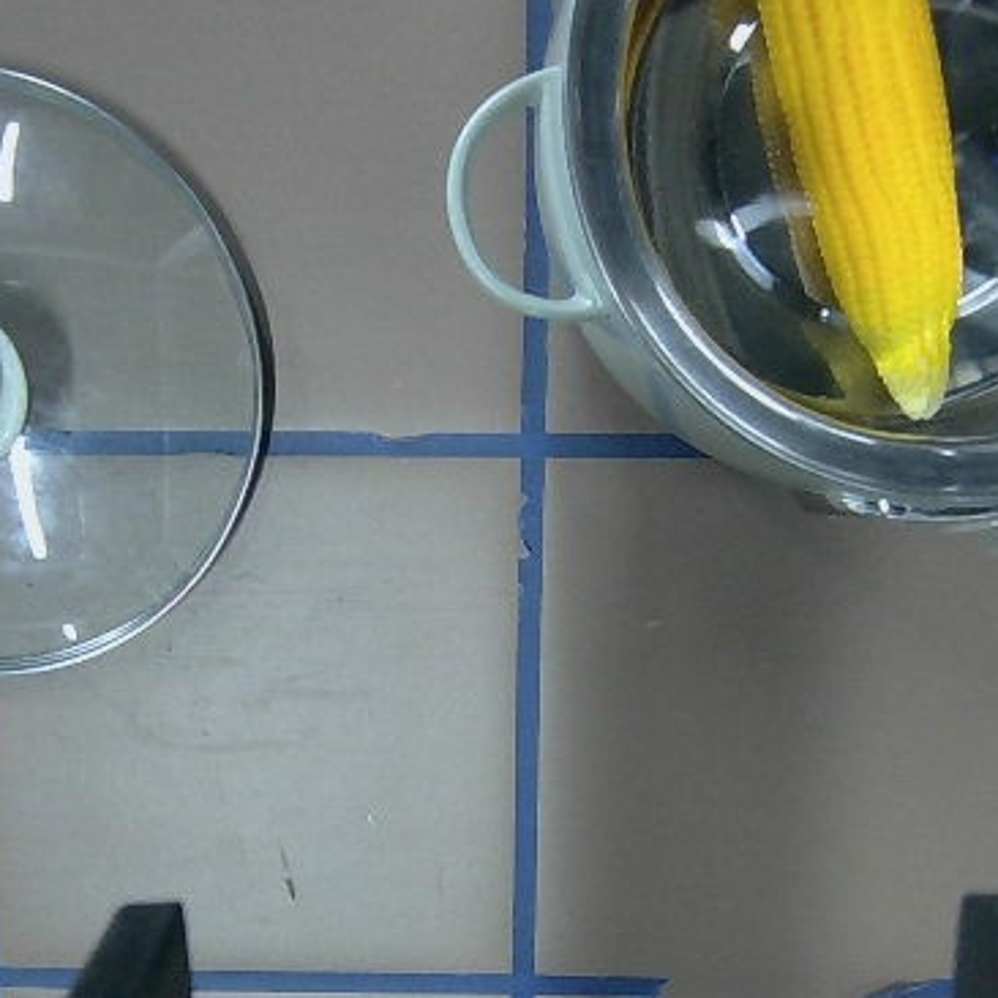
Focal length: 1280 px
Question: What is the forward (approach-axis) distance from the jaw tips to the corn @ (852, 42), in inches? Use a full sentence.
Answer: Only counting the approach direction, the corn @ (852, 42) is forward of the fingertip plane by 10.8 in.

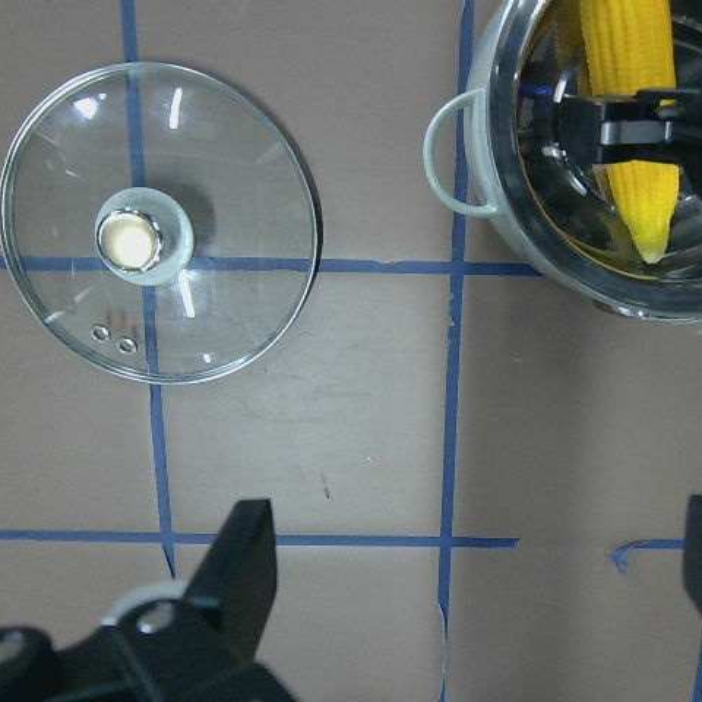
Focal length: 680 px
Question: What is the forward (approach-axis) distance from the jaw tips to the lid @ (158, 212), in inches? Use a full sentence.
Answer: Only counting the approach direction, the lid @ (158, 212) is forward of the fingertip plane by 13.0 in.

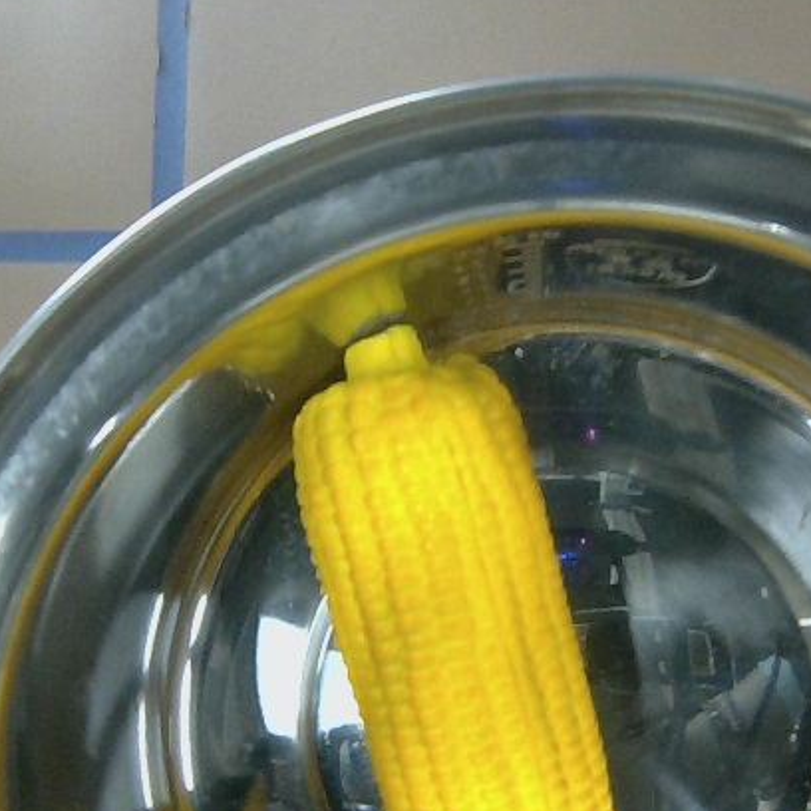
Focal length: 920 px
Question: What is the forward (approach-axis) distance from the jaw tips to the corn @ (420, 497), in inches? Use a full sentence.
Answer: Only counting the approach direction, the corn @ (420, 497) is forward of the fingertip plane by 1.0 in.

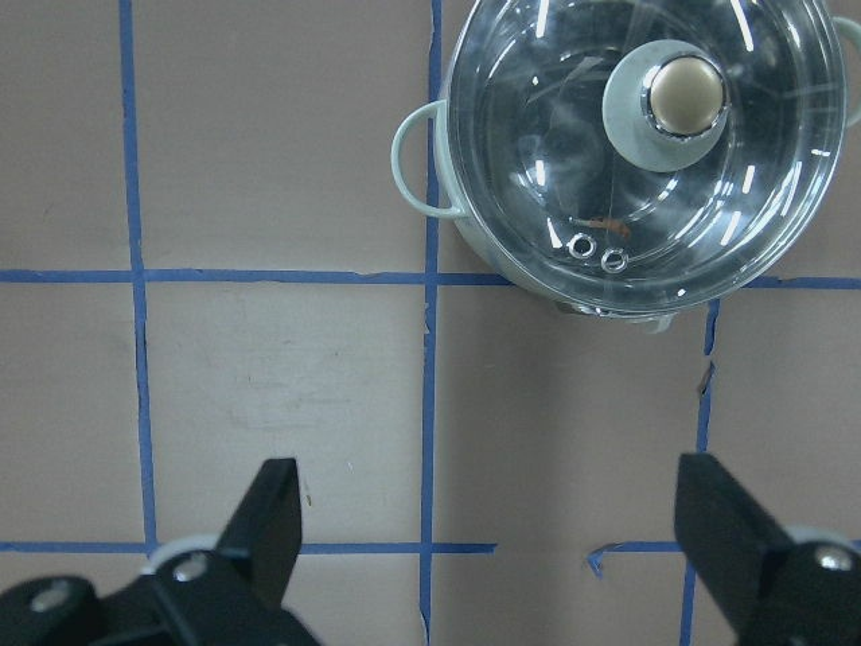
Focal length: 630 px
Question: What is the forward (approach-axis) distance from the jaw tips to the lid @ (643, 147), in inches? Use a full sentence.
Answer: Only counting the approach direction, the lid @ (643, 147) is forward of the fingertip plane by 8.1 in.

